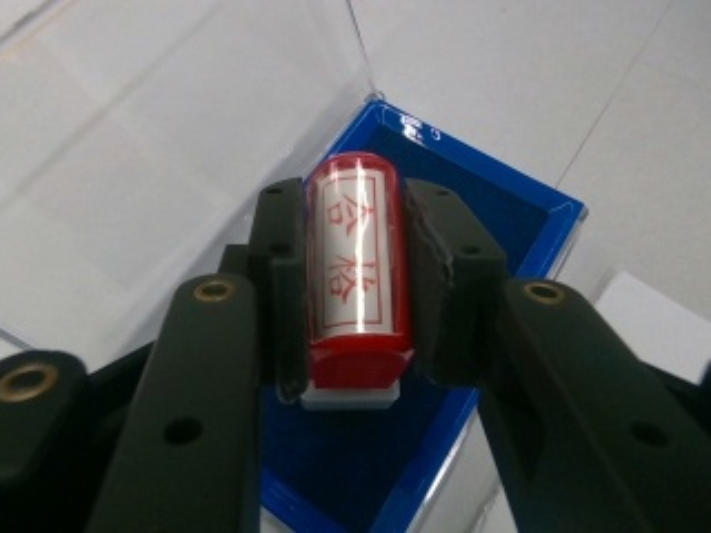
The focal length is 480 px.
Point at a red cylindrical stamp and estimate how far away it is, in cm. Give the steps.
Location: (356, 272)
Edges: (352, 153), (363, 386)
Span in the image = sqrt((363 - 352)^2 + (386 - 153)^2) = 233 px
Real span ≈ 5.3 cm
Depth = focal length * real span / span in the image = 480 * 5.3 / 233 = 10.9 cm
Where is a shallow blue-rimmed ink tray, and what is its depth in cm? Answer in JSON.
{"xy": [354, 460], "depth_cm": 12.9}
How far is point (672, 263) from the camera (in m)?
0.167
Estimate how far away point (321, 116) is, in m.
0.192
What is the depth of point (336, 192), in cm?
10.8
